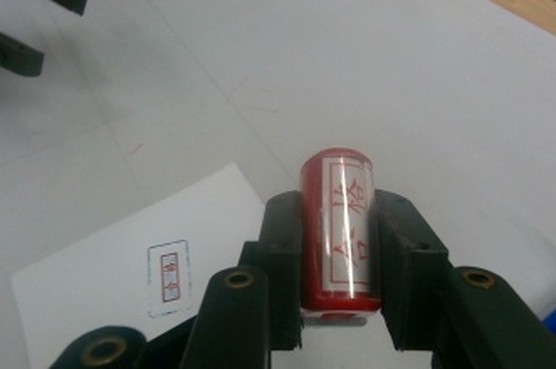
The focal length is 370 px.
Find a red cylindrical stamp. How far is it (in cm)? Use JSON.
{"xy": [340, 270], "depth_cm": 8.7}
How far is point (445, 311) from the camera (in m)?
0.071
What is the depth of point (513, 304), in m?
0.063
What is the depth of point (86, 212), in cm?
23.8
